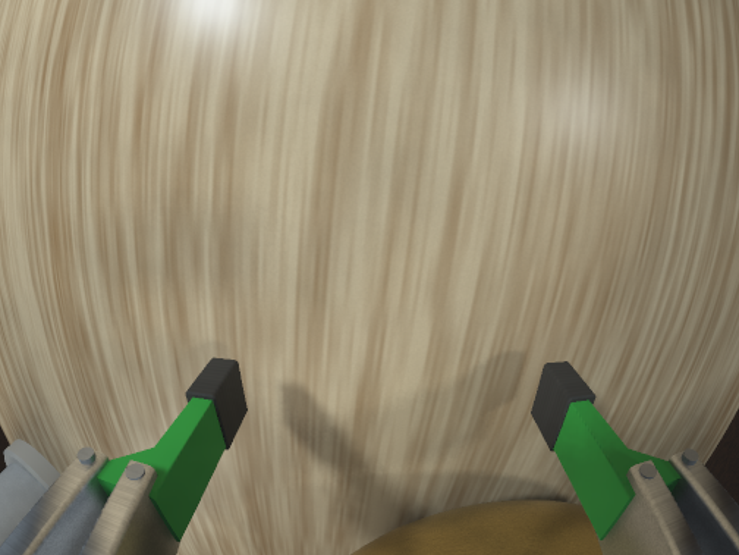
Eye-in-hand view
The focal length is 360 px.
Has the spot at column 403, row 131 got more than 0.2 m of space between it and the camera? no
delta depth the spot at column 59, row 435 vs the spot at column 16, row 289? Use m. around 0.034 m
Tell which is farther away: the spot at column 538, row 22 or the spot at column 314, row 532. the spot at column 314, row 532
How far does the spot at column 447, row 312 lie from the point of view of this shot? Use m. around 0.117 m
